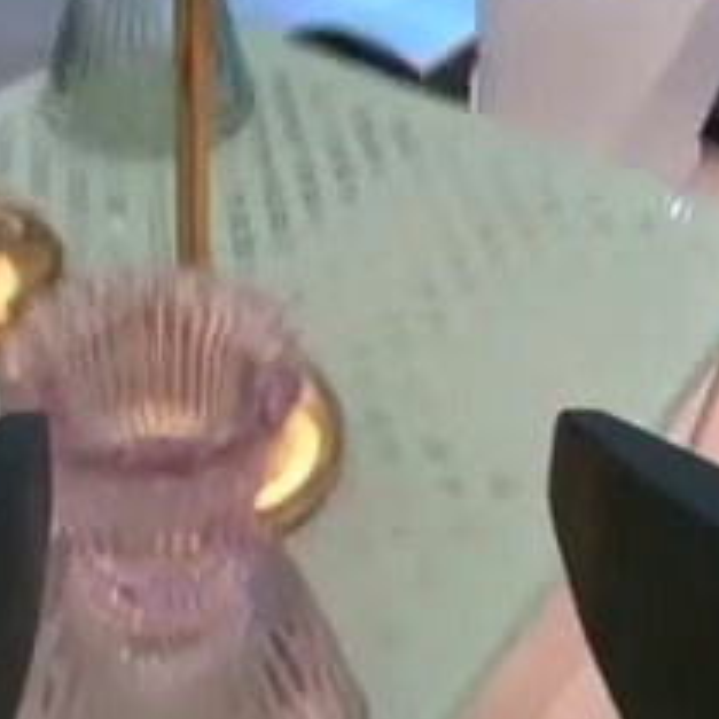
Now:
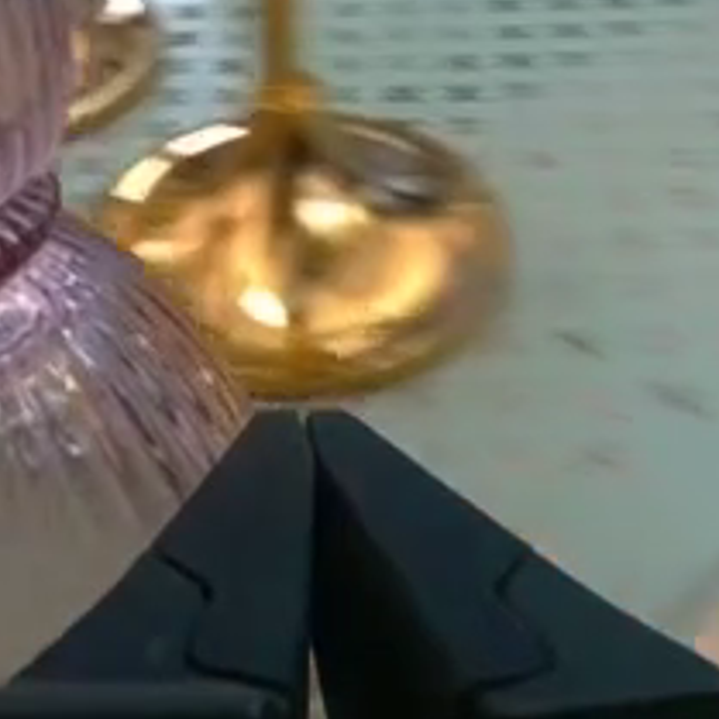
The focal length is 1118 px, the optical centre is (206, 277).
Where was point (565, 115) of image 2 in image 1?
[372, 315]
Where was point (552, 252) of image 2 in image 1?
[375, 427]
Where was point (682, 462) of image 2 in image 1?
[473, 574]
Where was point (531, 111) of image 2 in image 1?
[348, 312]
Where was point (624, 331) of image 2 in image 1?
[428, 484]
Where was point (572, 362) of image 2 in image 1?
[398, 509]
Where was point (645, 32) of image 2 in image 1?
[418, 242]
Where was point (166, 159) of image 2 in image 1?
hidden
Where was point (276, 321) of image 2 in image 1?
hidden
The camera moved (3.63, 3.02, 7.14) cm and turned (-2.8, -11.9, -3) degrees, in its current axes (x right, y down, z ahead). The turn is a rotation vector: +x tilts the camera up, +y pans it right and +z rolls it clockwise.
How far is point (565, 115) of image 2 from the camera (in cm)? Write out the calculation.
In image 1: (372, 315)
Lens distortion: small
With the camera's turn undone = (372, 315) rotated by (2.8, 11.9, 3) degrees = (619, 276)
Parallax in y = 276 - 115 = 161 px
Pixels from centre = 276 - 277 = -1 px
Depth = (focal length × move down - pixels from centre × move ahead) / parallax = (1118 × 3.02 - (-1) × 7.14) / 161 = (3376.36 - (-7.14)) / 161 = 3383.5 / 161 = 21.0 cm
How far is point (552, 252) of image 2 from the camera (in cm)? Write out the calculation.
In image 1: (375, 427)
Lens distortion: small
With the camera's turn undone = (375, 427) rotated by (2.8, 11.9, 3) degrees = (615, 394)
Parallax in y = 394 - 252 = 142 px
Pixels from centre = 394 - 277 = 117 px
Depth = (focal length × move down - pixels from centre × move ahead) / parallax = (1118 × 3.02 - 117 × 7.14) / 142 = (3376.36 - 835.38) / 142 = 2540.98 / 142 = 17.9 cm
